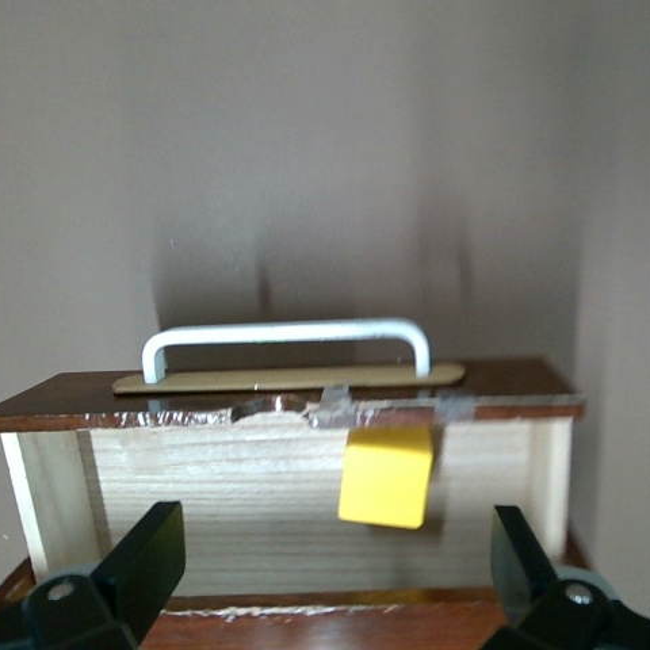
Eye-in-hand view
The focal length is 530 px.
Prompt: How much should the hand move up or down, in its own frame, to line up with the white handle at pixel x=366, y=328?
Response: Up: 4.3 centimetres.

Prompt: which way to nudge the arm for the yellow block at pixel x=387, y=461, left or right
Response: Right.

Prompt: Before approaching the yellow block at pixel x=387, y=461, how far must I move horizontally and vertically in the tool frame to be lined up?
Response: Right: 1.8 centimetres, then down: 3.3 centimetres.

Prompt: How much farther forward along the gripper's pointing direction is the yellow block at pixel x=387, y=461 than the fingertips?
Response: Roughly 13.5 centimetres.

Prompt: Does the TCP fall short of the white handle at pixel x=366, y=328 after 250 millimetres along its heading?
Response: No.

